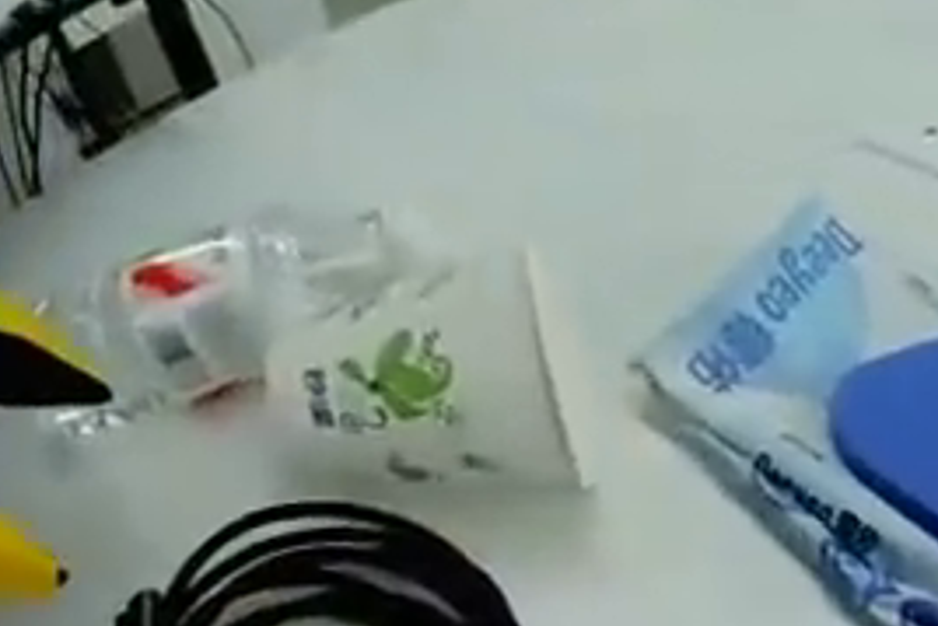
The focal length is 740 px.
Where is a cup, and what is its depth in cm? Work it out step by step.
Pixel: (446, 382)
Endpoints: (428, 278), (428, 480)
Span in pixels = 480 - 278 = 202 px
Physical span: about 5.3 cm
Distance = focal length * physical span / span in pixels = 740 * 5.3 / 202 = 19.4 cm
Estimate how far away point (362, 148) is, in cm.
40.2
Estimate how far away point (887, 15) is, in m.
0.418
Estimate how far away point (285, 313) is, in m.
0.250
